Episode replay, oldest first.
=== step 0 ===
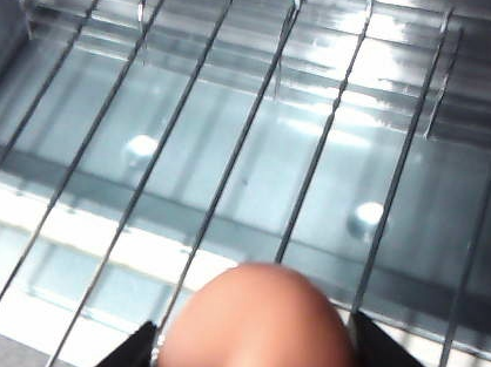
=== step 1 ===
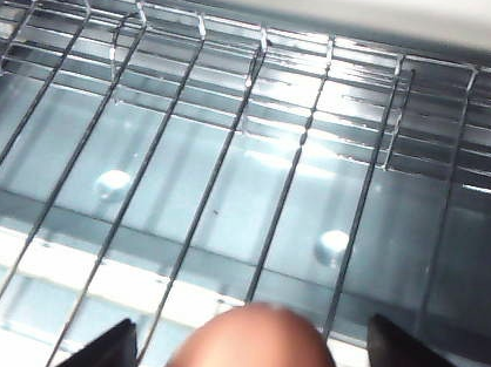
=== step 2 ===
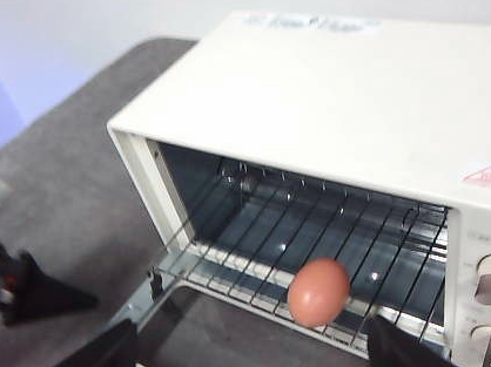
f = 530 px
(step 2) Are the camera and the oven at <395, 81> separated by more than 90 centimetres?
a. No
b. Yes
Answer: a. No
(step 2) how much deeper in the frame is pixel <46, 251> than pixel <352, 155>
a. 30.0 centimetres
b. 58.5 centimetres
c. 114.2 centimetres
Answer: a. 30.0 centimetres
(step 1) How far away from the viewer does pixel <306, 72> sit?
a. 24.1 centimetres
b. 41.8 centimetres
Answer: a. 24.1 centimetres
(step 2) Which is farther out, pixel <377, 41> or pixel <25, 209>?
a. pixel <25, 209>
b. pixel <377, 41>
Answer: a. pixel <25, 209>
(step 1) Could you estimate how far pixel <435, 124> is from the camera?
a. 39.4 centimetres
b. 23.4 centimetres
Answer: b. 23.4 centimetres
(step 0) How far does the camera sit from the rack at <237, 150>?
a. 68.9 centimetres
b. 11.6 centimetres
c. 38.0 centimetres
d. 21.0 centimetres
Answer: d. 21.0 centimetres
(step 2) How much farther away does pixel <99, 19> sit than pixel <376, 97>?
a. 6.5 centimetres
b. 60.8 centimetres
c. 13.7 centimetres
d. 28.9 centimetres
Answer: b. 60.8 centimetres
